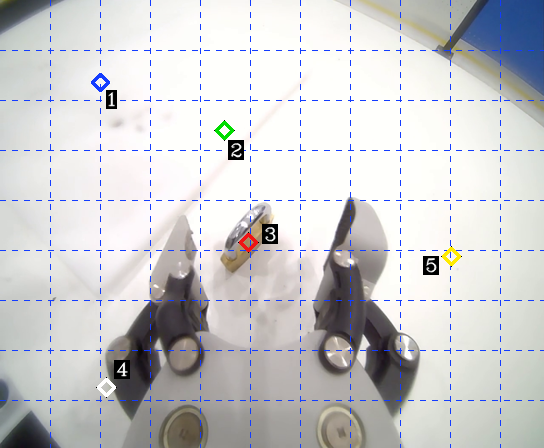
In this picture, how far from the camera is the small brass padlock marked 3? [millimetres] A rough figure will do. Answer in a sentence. The range from the camera to the small brass padlock marked 3 is 134 millimeters.
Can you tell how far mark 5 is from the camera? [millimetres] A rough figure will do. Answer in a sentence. From where the picture was taken, mark 5 is about 173 millimeters away.
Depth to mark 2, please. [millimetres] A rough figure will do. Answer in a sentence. In camera coordinates, mark 2 has a depth of 201 millimeters.
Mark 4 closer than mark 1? yes
